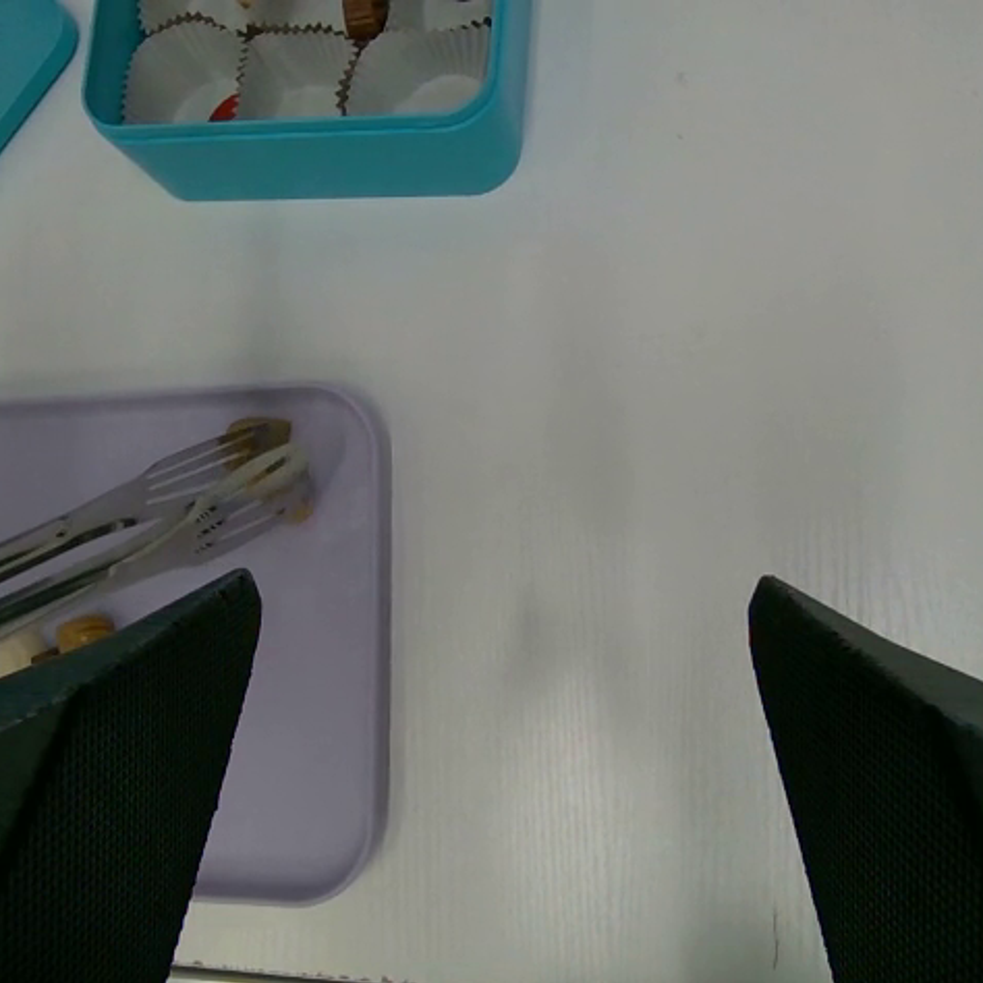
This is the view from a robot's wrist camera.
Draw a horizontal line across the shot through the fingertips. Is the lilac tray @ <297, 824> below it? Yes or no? yes
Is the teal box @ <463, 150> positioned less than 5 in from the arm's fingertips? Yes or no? no
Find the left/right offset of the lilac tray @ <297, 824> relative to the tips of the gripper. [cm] left: 9.0 cm
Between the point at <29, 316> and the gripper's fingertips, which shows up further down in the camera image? the gripper's fingertips
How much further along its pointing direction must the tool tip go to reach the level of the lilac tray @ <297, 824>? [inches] 1.2 in
